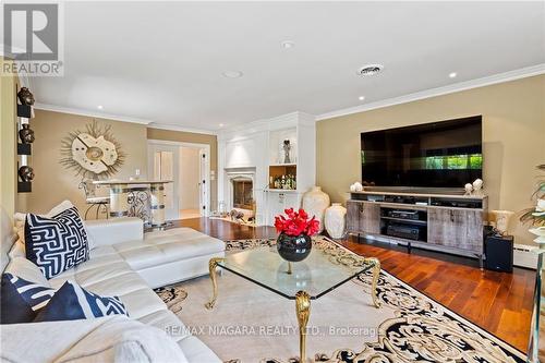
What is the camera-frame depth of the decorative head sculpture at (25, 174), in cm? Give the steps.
Opposite edges: (17, 174), (34, 174)
Actual size across the view ≈ 17.6 cm
Apparent size = 34 - 17 = 17 px
Focal length ≈ 260 px
Distance = focal length * actual size / apparent size = 260 * 17.6 / 17 = 269.2 cm
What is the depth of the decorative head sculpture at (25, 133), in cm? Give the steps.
Opposite edges: (26, 123), (26, 144)
Actual size across the view ≈ 21.7 cm
Apparent size = 144 - 123 = 21 px
Distance = focal length * actual size / apparent size = 260 * 21.7 / 21 = 268.7 cm
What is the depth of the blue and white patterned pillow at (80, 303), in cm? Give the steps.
Opposite edges: (34, 319), (127, 313)
Actual size across the view ≈ 28.7 cm
Apparent size = sqrt((127 - 34)^2 + (319 - 313)^2) = 93 px
Distance = focal length * actual size / apparent size = 260 * 28.7 / 93 = 80.2 cm
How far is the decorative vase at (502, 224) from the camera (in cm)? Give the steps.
Opposite edges: (503, 210), (503, 234)
Actual size across the view ≈ 30.2 cm
Apparent size = 234 - 210 = 24 px
Distance = focal length * actual size / apparent size = 260 * 30.2 / 24 = 327.2 cm
